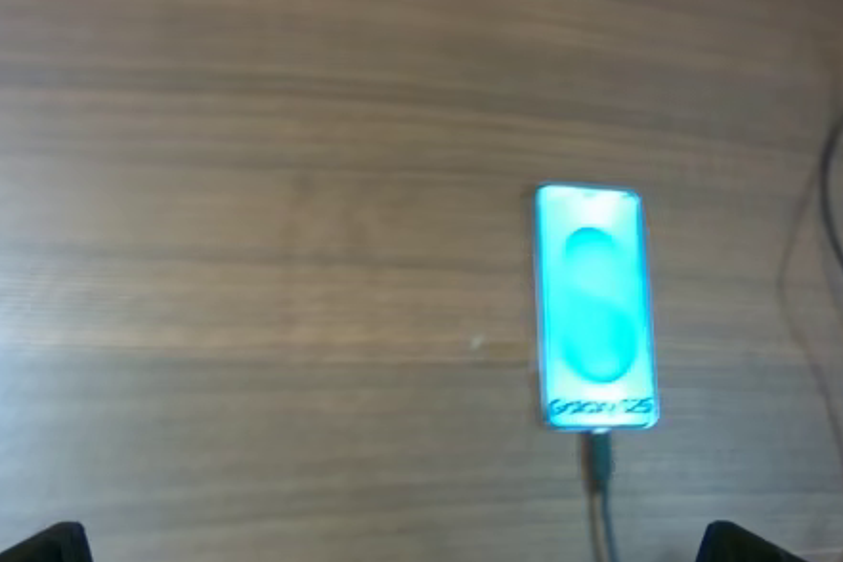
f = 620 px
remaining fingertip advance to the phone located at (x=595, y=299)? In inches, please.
10.6
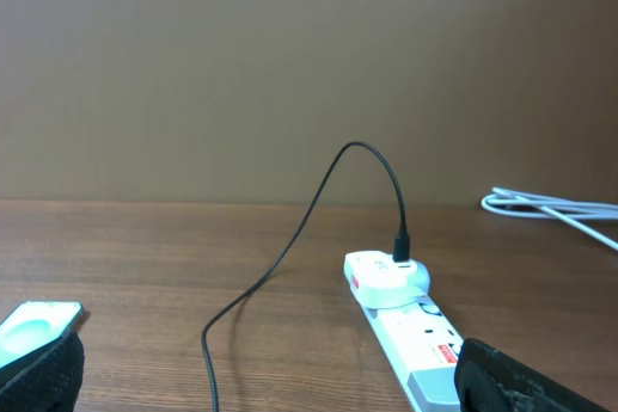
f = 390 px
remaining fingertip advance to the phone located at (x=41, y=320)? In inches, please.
8.7
